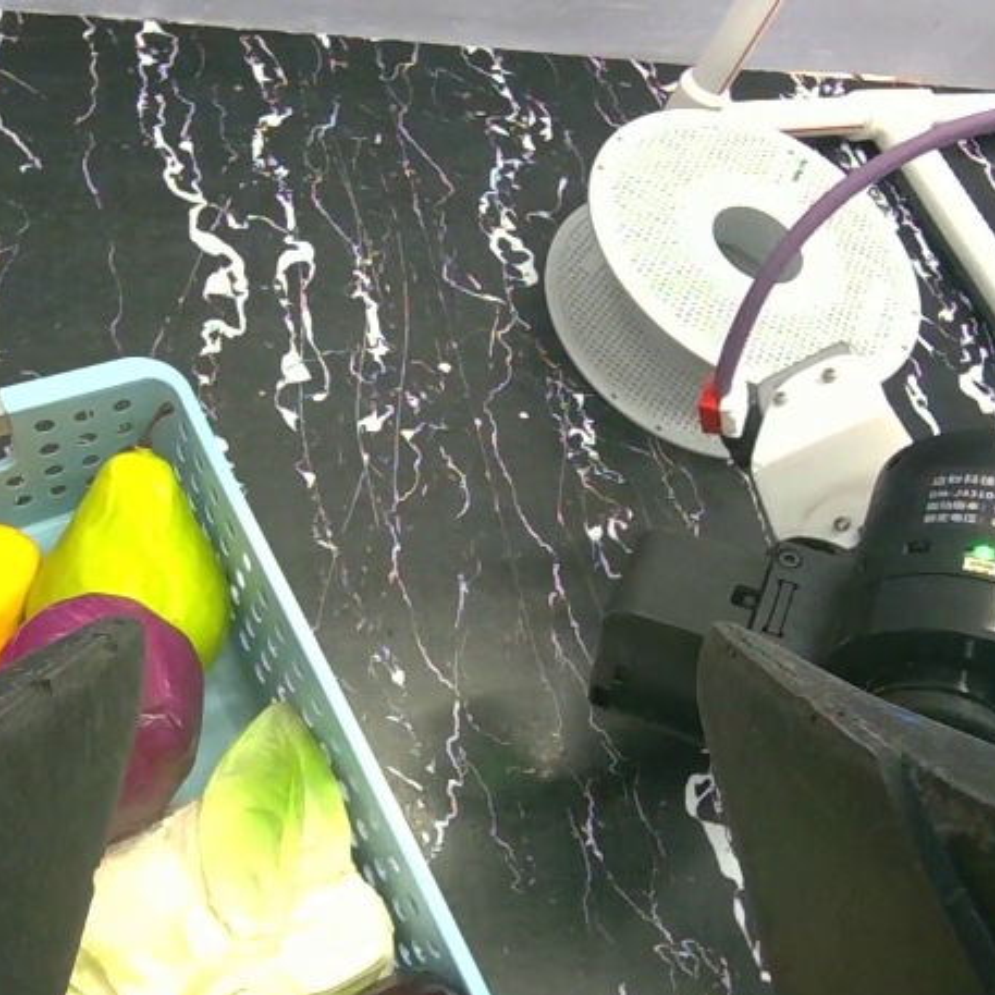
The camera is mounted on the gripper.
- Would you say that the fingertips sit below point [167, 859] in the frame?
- No.
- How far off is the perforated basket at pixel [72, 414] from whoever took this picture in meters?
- ~0.349 m.
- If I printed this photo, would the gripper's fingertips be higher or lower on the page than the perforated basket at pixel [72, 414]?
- Lower.
